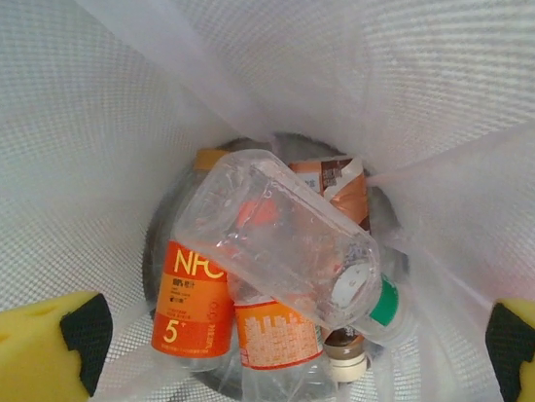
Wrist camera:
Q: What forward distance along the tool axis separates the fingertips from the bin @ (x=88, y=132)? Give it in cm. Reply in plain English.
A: The along-axis distance from the fingertips to the bin @ (x=88, y=132) works out to 10.7 centimetres.
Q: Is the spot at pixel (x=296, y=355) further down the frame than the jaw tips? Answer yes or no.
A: Yes.
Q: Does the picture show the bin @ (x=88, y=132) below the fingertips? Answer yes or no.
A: No.
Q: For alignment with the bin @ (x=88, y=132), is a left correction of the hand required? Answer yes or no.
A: Yes.
